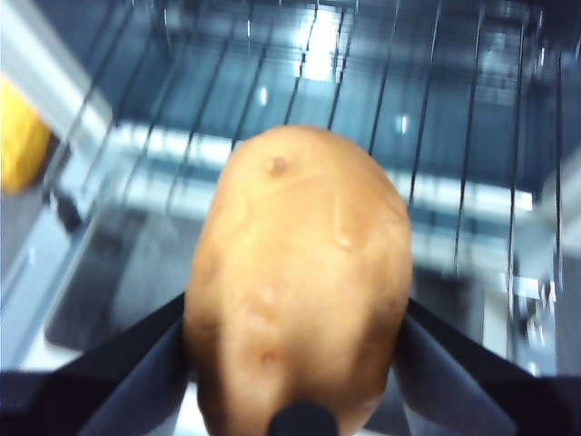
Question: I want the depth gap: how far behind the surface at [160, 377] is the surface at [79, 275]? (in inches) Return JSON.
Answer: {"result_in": 6.9}

